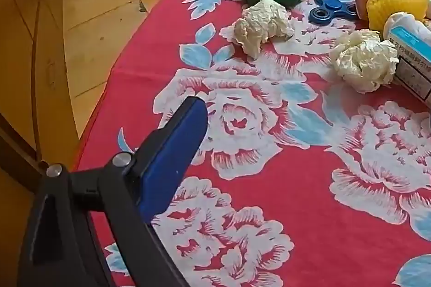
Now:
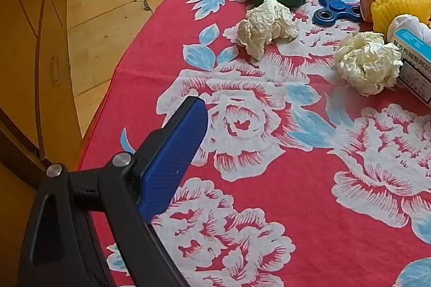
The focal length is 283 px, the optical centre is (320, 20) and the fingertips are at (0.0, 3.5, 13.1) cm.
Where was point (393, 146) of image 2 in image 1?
[390, 143]
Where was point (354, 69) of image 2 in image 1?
[350, 66]
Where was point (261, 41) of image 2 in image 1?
[257, 40]
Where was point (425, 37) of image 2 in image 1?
[421, 34]
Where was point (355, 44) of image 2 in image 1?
[351, 42]
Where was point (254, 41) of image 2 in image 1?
[250, 39]
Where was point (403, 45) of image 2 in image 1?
[399, 42]
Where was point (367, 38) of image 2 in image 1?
[363, 36]
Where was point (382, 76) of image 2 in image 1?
[379, 73]
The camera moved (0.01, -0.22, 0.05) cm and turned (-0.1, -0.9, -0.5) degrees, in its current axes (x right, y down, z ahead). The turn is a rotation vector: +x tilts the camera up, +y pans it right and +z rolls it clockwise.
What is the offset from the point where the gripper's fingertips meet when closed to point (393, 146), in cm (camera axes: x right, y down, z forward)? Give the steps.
Same point in image 1: (390, 143)
Lens distortion: too large to triangulate
Estimated depth ≈ 22.4 cm
Right of the camera ≈ 6.3 cm
Down from the camera ≈ 11.0 cm
Offset = (right, down, depth) - fingertips = (6.3, 11.0, 22.4) - (0.0, 3.5, 13.1) = (6.3, 7.5, 9.3) cm
Between the fingers? no
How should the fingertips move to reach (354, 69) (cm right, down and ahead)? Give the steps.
Same point in image 1: (350, 66)
Lens distortion: small
Corrected for the turn = (350, 66) rotated by (0.1, 0.9, 0.5) degrees = (354, 66)
Parallax in y = 66 - 69 = -3 px, too small to triangulate
Estimated depth ≈ 24.7 cm
Right of the camera = (x - centre x) · depth / focal length = (354 - 320) · 24.7 / 283 = 3.0 cm
Down from the camera = (y - centre y) · depth / focal length = (69 - 20) · 24.7 / 283 = 4.3 cm
Offset = (right, down, depth) - fingertips = (3.0, 4.3, 24.7) - (0.0, 3.5, 13.1) = (3.0, 0.8, 11.6) cm
Between the fingers? no
